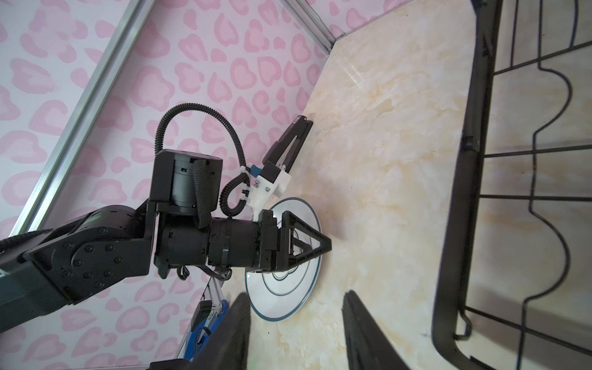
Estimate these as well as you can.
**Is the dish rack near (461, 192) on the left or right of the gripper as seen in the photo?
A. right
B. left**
A

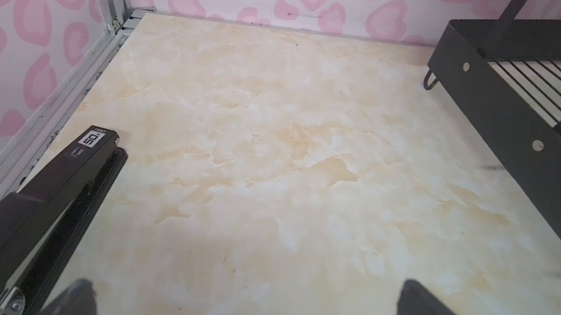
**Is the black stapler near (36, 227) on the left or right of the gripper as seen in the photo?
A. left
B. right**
A

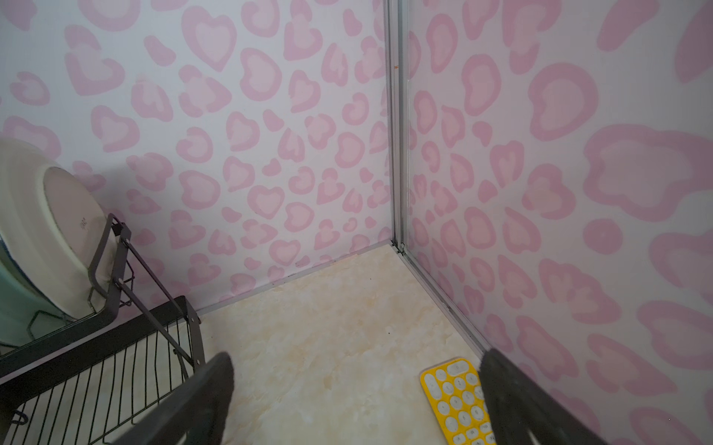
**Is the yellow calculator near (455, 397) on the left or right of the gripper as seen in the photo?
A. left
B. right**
B

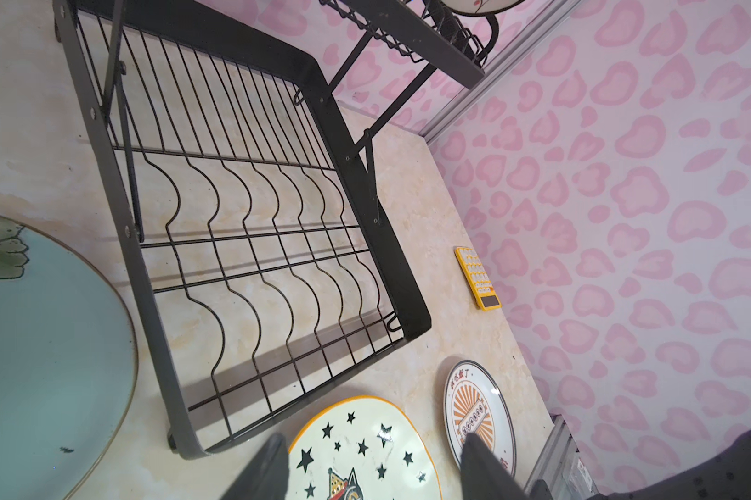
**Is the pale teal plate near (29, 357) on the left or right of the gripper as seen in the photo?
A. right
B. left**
B

